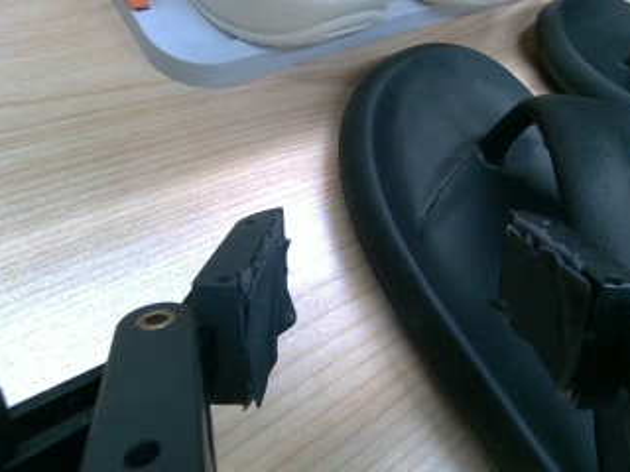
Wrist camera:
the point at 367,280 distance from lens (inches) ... 6.0
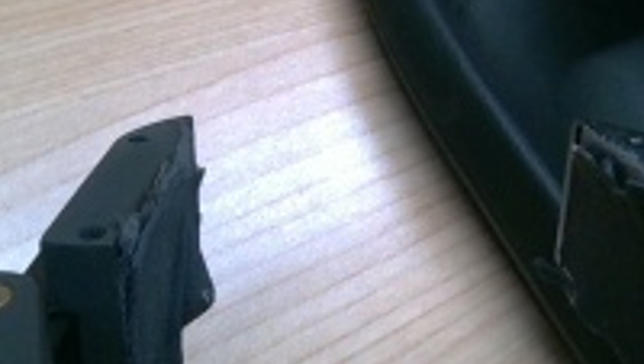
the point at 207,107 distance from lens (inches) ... 6.2
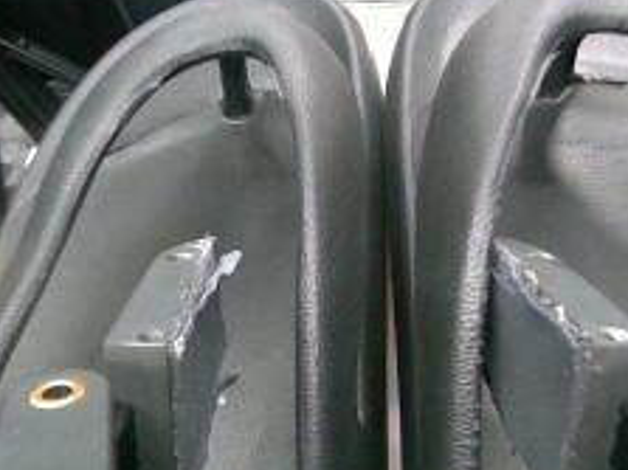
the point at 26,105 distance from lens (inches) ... 49.3
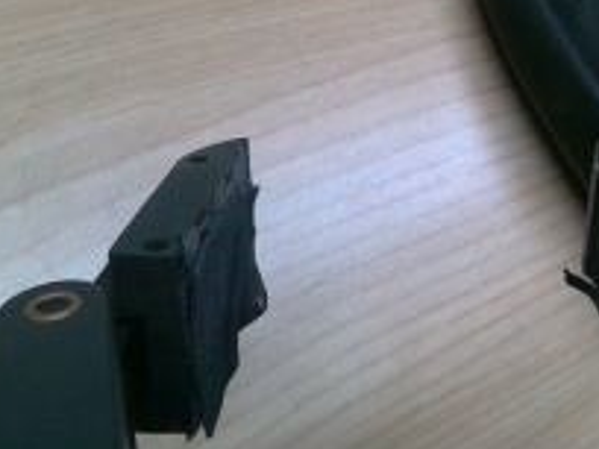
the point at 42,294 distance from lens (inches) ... 2.9
